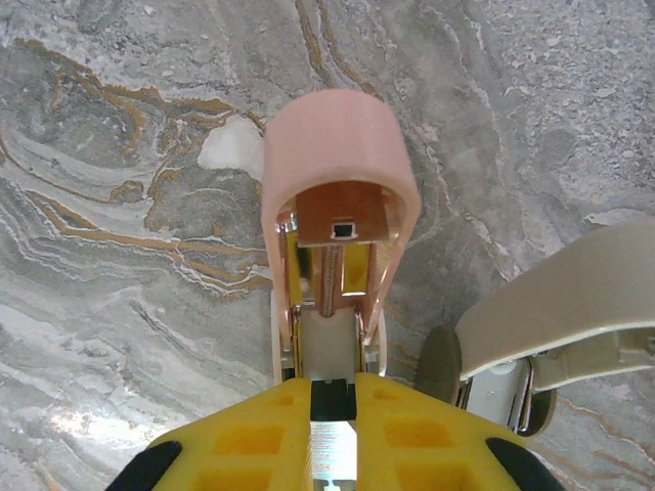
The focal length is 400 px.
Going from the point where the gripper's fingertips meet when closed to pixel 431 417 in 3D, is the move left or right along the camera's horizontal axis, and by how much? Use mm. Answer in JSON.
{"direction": "right", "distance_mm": 17}

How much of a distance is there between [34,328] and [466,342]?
0.390 feet

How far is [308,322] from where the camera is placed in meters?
0.087

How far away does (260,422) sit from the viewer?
0.071m

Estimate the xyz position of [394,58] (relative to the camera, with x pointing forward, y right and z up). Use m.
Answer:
(0.119, 0.020, 0.056)

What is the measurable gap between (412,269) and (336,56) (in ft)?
0.221

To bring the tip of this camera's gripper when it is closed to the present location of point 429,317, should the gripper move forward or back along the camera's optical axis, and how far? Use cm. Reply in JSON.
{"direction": "forward", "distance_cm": 2.7}

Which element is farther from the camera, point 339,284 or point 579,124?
point 579,124

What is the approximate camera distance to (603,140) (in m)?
0.124

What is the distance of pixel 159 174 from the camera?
11.5 cm

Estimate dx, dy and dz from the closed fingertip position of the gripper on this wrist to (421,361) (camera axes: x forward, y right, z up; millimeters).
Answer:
(25, 26, 1)

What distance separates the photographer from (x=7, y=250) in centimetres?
11.3

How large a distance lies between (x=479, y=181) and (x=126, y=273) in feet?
0.355

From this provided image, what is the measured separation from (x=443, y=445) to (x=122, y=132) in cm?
11.4

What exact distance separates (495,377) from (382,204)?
0.067 m

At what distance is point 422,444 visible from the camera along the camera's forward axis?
7.2cm

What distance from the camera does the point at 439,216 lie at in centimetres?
12.1

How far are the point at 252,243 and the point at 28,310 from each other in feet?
0.219

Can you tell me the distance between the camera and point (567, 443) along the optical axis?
12.3cm

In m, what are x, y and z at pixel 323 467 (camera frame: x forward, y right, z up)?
(0.098, -0.001, -0.055)

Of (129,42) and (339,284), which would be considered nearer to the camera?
(339,284)

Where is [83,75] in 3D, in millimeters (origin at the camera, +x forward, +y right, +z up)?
(114, -71, 49)

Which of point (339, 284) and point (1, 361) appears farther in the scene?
point (1, 361)

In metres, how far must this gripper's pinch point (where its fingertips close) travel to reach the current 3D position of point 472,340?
0.035

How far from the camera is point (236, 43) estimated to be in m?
0.117
